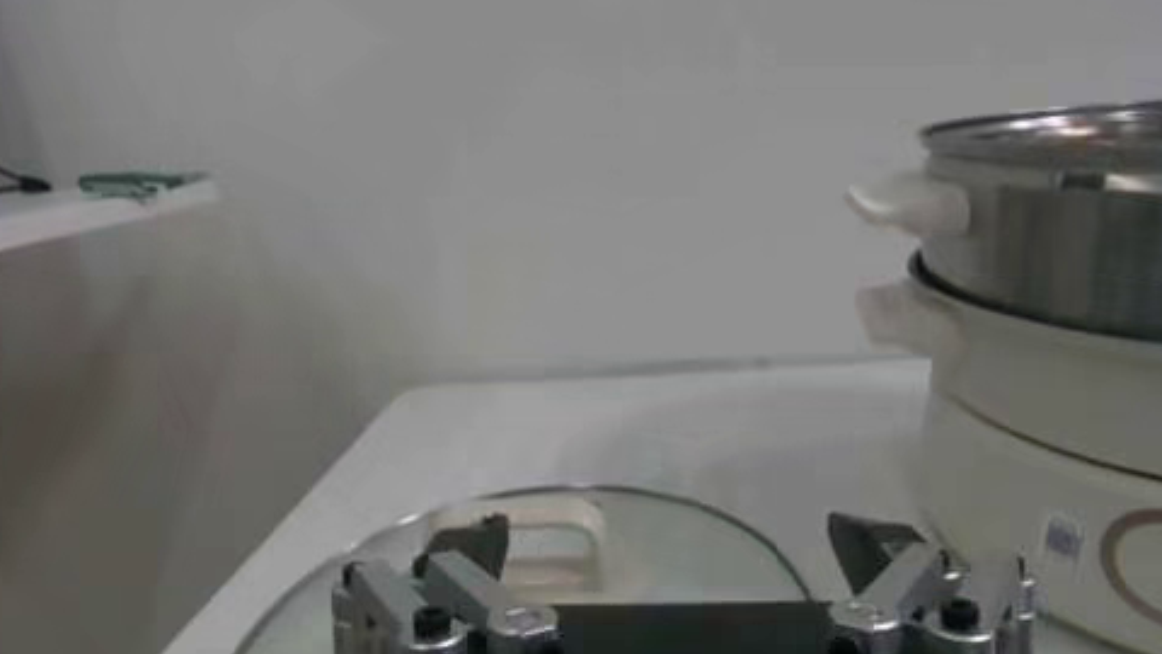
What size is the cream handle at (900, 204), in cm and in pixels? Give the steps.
Real size ~ 5.3 cm
Edge pixels: (850, 204), (969, 204)
Apparent size = 969 - 850 = 119 px
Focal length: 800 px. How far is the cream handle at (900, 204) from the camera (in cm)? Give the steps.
Depth = focal length * real size / apparent size = 800 * 5.3 / 119 = 35.6 cm
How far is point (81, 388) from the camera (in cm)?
80.9
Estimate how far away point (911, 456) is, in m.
0.548
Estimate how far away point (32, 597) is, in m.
0.892
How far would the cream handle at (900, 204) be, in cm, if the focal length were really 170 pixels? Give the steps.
Depth = focal length * real size / apparent size = 170 * 5.3 / 119 = 7.6 cm
